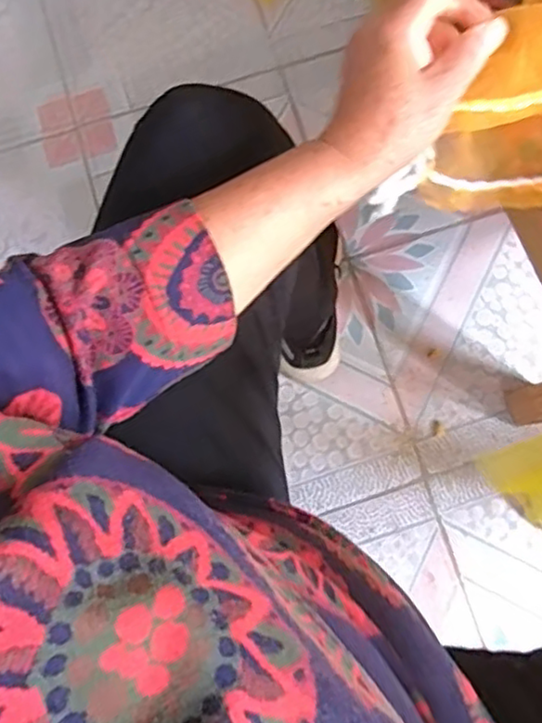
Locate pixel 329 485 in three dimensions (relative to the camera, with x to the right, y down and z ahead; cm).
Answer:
(7.6, 15.4, 84.0)

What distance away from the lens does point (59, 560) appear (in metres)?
0.203

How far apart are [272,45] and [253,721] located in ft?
3.080

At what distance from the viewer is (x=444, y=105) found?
338 mm

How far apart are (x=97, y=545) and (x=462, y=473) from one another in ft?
2.270

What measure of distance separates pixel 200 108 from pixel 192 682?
32.7 centimetres

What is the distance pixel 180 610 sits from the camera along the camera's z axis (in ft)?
0.687

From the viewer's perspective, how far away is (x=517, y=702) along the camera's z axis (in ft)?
1.385

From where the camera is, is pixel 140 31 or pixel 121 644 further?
pixel 140 31

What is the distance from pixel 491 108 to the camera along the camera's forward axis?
0.363m

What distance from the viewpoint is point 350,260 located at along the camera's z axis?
884 millimetres

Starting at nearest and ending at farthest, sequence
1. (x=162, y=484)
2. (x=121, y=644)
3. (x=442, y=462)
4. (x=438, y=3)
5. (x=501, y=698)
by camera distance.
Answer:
(x=121, y=644)
(x=162, y=484)
(x=438, y=3)
(x=501, y=698)
(x=442, y=462)

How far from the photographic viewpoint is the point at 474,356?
2.785ft

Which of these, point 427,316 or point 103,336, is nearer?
point 103,336

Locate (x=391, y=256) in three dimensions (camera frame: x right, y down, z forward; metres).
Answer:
(0.166, -0.145, 0.878)

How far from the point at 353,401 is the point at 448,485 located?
161 mm

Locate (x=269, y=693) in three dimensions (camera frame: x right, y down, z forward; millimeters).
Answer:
(0, 99, 209)

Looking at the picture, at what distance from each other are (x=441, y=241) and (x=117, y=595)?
0.764 meters

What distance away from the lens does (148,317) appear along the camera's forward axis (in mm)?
349

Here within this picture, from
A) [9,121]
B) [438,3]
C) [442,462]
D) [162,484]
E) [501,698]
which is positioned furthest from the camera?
[9,121]

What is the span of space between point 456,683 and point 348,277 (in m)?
0.588

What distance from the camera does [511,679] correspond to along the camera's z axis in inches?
17.13

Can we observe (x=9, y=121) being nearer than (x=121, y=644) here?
No
